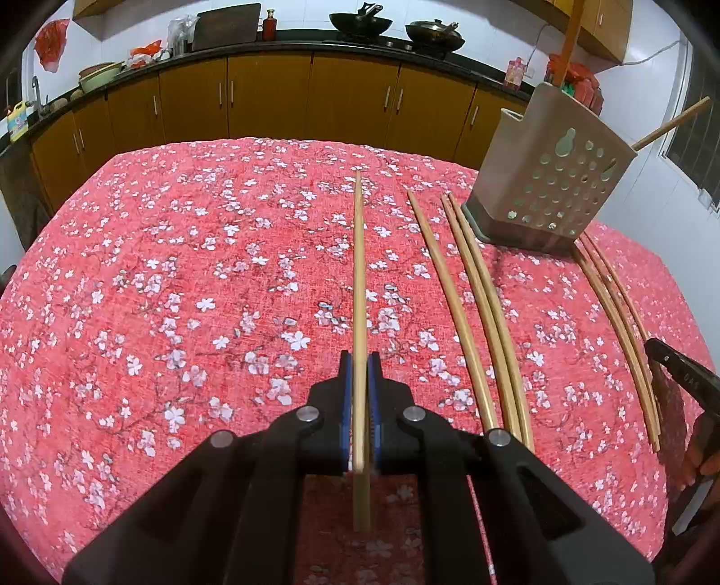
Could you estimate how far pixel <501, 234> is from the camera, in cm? Around 21cm
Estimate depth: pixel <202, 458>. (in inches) Around 2in
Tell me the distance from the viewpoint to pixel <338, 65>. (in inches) Around 35in
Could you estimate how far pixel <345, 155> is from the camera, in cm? Around 28cm
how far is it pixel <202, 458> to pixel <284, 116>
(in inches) Around 53in
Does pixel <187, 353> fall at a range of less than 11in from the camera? Yes
